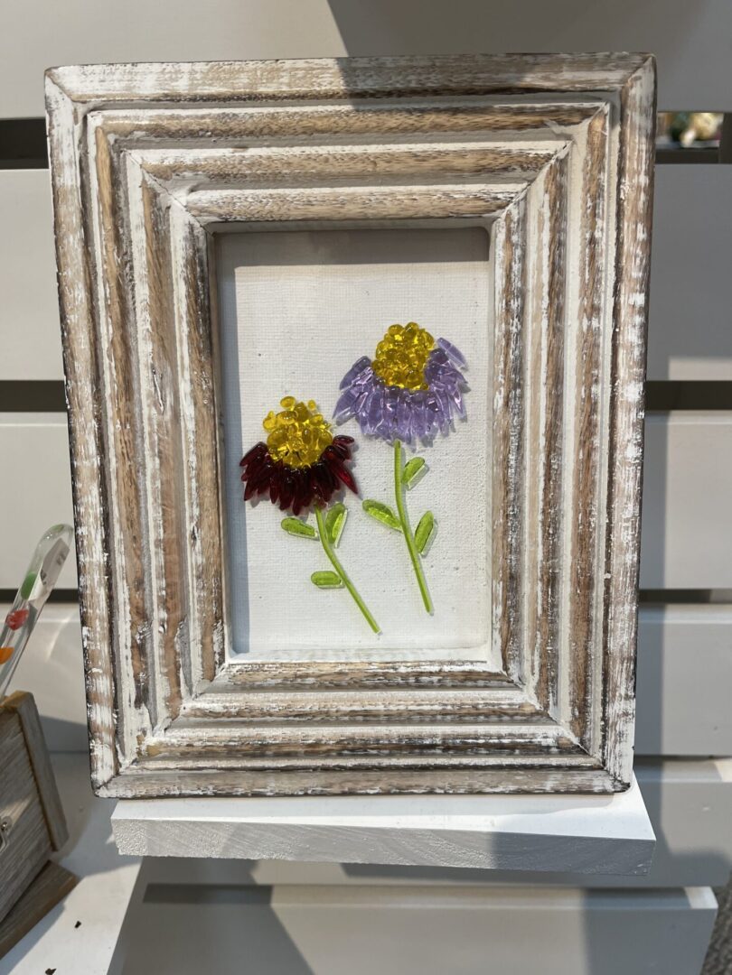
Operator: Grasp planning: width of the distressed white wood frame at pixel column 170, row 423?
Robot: 19.9 cm
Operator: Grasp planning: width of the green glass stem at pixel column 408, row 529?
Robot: 0.3 cm
